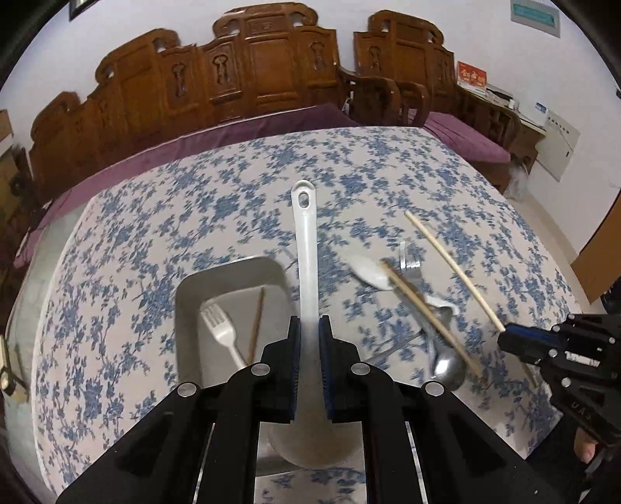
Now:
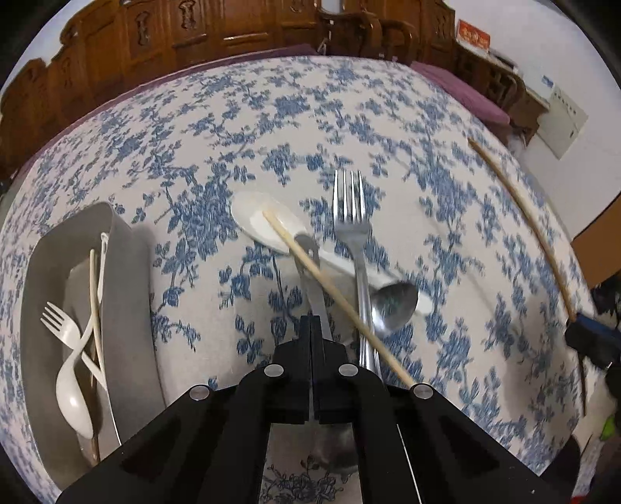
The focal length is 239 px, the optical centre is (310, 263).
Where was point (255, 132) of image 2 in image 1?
[337, 207]
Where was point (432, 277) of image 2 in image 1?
[457, 297]
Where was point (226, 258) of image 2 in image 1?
[345, 294]
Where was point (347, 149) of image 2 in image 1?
[399, 221]
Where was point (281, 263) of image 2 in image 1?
[381, 295]
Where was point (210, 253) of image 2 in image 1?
[333, 292]
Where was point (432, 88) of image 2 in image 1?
[445, 151]
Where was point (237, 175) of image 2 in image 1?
[336, 240]
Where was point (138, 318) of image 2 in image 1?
hidden
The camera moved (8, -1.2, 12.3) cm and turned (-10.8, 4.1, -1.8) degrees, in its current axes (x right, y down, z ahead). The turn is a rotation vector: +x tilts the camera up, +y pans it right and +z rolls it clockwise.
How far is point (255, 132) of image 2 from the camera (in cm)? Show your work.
Same point in image 1: (337, 207)
Lens distortion: too large to triangulate
Depth by eye: about 23.0 cm
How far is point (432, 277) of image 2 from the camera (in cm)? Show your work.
Same point in image 1: (457, 297)
Lens distortion: too large to triangulate
Depth by eye: about 16.3 cm
